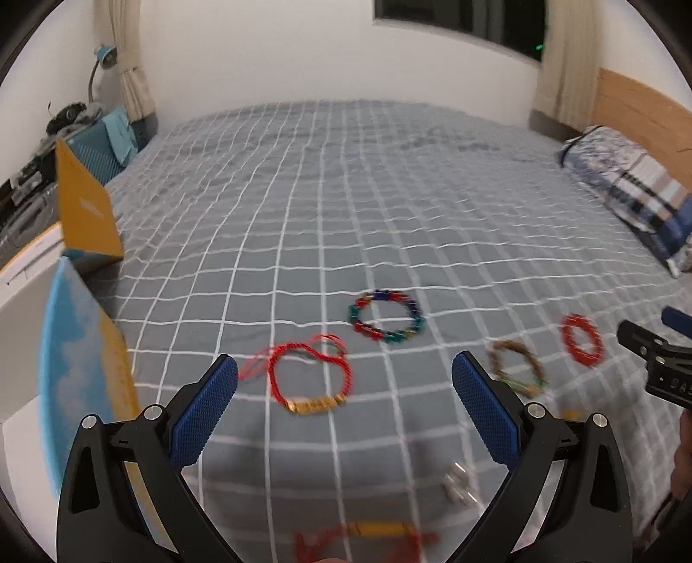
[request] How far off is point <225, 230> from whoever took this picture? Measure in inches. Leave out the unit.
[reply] 13.7
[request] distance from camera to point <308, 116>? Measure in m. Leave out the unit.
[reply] 0.774
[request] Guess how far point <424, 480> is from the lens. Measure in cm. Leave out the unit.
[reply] 14.2
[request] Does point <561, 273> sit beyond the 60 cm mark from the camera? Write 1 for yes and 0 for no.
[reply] 0
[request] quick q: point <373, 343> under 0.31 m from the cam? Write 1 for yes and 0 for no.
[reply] 1
